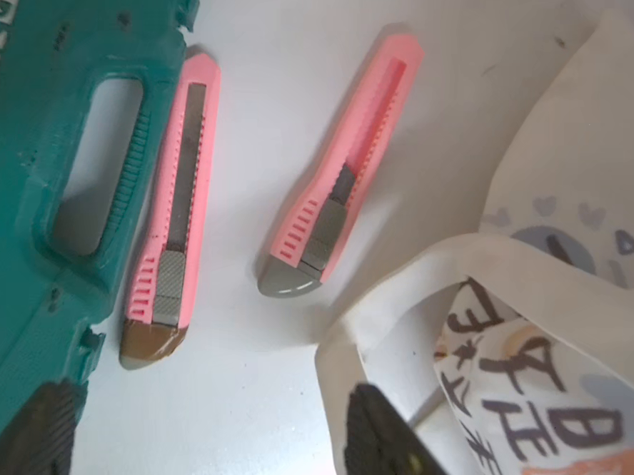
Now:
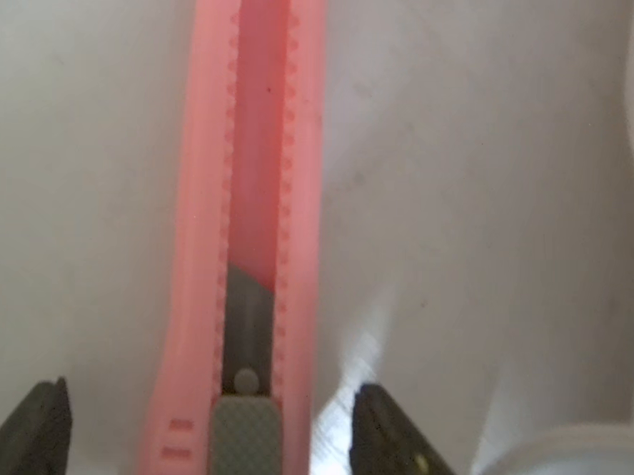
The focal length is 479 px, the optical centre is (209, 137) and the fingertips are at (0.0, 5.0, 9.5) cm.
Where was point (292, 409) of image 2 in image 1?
[352, 211]
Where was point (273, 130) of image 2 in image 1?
[376, 125]
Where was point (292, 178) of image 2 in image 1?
[377, 143]
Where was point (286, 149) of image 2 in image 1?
[378, 133]
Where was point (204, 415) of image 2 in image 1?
[321, 202]
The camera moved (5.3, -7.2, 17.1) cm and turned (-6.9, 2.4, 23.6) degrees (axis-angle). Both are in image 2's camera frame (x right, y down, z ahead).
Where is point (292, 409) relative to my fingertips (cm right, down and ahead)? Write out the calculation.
Same point in image 1: (352, 211)
Lens distortion: small
With the camera's turn undone = (352, 211) rotated by (6.9, -2.4, -23.6) degrees = (336, 96)
Parallax in y = 96 - 409 = -313 px
Pixels from centre = 96 - 137 = -41 px
Depth = (focal length * move down - pixels from centre * move ahead) / parallax = (479 * (-7.2) - (-41) * 17.1) / (-313) = (-3448.8 - (-701.1)) / (-313) = -2747.7 / (-313) = 8.8 cm
Right of the camera: about 1.5 cm
Down from the camera: about 4.7 cm
Offset = (right, down, depth) - fingertips = (1.5, 4.7, 8.8) - (0.0, 5.0, 9.5) = (1.5, -0.3, -0.7) cm
Between the fingers? yes
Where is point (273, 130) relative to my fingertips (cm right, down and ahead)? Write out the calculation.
Same point in image 1: (376, 125)
Lens distortion: small
With the camera's turn undone = (376, 125) rotated by (6.9, -2.4, -23.6) degrees = (327, 6)
Parallax in y = 6 - 130 = -124 px
Pixels from centre = 6 - 137 = -131 px
Depth = (focal length * move down - pixels from centre * move ahead) / parallax = (479 * (-7.2) - (-131) * 17.1) / (-124) = (-3448.8 - (-2240.1)) / (-124) = -1208.7 / (-124) = 9.7 cm
Right of the camera = (x - centre x) * depth / focal length = (273 - 209) * 9.7 / 479 = 1.3 cm
Down from the camera = (y - centre y) * depth / focal length = (130 - 137) * 9.7 / 479 = -0.1 cm
Offset = (right, down, depth) - fingertips = (1.3, -0.1, 9.7) - (0.0, 5.0, 9.5) = (1.3, -5.1, 0.2) cm
Between the fingers? no
